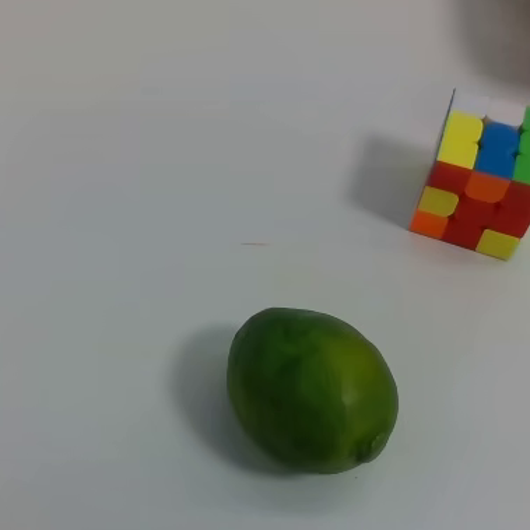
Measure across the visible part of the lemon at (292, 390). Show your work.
True span ≈ 6.0 cm
Edge pixels: (227, 390), (396, 390)
Apparent span = 396 - 227 = 169 px
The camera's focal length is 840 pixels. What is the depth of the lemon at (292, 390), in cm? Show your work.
Depth = focal length · true span / apparent span = 840 · 6.0 / 169 = 29.8 cm
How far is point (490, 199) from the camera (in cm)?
35.2
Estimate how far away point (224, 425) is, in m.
0.332
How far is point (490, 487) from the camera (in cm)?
31.4
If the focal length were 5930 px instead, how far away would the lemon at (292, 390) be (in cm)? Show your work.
Depth = focal length · true span / apparent span = 5930 · 6.0 / 169 = 210.5 cm
